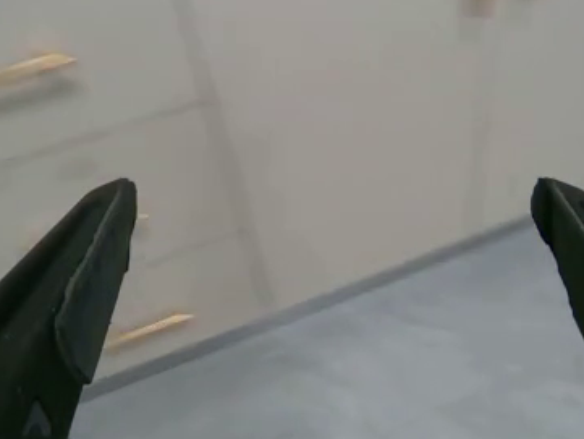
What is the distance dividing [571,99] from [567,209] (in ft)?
3.110

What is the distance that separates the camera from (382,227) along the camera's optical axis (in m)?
0.947

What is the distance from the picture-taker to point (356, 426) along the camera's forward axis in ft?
2.987

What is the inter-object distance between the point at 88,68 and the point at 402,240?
0.637 m

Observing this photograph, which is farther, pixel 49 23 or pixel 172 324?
pixel 172 324

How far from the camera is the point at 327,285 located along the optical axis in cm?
99.5

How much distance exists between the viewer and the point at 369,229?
0.935m

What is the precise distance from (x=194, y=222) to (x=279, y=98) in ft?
0.725

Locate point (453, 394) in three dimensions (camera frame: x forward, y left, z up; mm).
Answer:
(926, -284, -308)

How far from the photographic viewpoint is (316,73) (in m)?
0.693

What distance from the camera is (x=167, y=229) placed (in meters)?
0.760

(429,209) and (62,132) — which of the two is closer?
(62,132)

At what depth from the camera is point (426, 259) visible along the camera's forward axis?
3.586ft

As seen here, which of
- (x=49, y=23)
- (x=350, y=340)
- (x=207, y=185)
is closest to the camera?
(x=49, y=23)

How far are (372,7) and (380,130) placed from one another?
0.642 feet

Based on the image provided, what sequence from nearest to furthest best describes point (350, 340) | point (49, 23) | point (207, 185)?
point (49, 23) → point (207, 185) → point (350, 340)

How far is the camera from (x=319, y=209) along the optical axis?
854mm

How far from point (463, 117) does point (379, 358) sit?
460mm

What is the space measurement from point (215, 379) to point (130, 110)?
0.565 meters

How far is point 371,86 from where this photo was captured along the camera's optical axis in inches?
29.19

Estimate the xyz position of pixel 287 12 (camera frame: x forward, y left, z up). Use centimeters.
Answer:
(62.4, 0.6, 24.8)

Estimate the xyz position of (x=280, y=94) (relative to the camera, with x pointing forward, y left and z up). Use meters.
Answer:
(0.692, 0.015, 0.164)

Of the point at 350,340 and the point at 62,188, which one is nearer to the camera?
the point at 62,188
